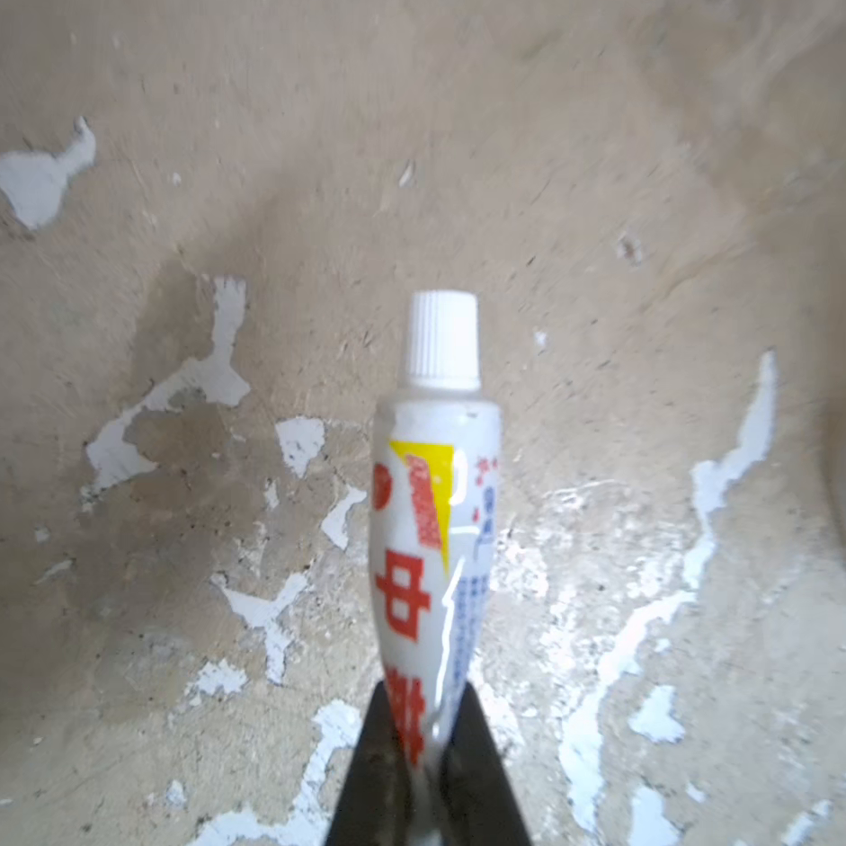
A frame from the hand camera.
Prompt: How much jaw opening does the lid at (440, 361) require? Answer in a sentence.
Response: A grasp on the lid at (440, 361) requires a jaw opening of about 1.0 cm.

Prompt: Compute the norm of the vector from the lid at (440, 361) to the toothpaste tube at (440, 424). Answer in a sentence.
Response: distance from the lid at (440, 361) to the toothpaste tube at (440, 424) is roughly 0.9 cm

